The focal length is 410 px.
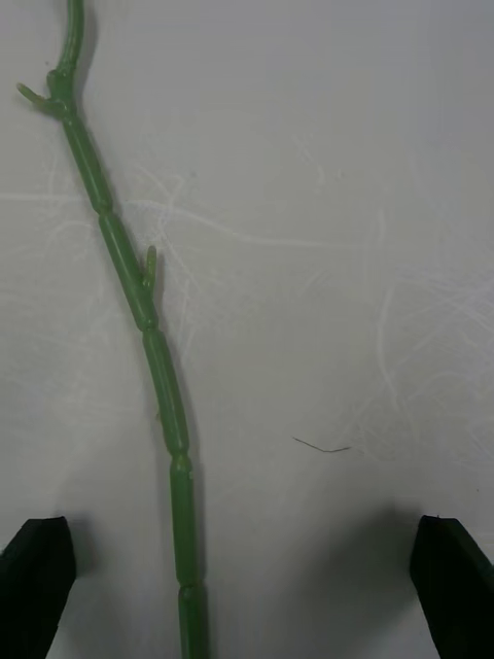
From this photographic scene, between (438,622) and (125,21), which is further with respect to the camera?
(125,21)

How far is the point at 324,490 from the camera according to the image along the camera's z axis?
0.341 feet

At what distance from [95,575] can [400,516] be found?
8.0cm

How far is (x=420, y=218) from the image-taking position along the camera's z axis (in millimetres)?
110

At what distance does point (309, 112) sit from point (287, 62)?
16mm

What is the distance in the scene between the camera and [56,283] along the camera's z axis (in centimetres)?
10.7

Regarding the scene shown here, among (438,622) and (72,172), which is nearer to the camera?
(438,622)

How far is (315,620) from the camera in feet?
0.333

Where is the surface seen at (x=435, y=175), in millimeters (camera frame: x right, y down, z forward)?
(53, -43, 111)

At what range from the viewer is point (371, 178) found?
110 millimetres

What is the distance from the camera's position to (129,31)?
0.369ft

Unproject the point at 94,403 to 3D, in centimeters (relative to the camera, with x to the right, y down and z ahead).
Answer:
(-3.9, 1.9, 10.5)

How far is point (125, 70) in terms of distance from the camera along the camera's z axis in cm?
11.2

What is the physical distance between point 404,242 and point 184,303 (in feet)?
0.202

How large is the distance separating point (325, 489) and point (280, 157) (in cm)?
9.0

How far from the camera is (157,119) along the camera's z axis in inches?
4.36

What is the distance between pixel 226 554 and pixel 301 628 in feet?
0.087

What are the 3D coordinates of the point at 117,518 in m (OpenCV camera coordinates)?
(-0.033, 0.048, 0.103)

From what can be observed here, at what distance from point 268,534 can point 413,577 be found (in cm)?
3.8

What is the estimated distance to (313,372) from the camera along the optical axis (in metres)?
0.106
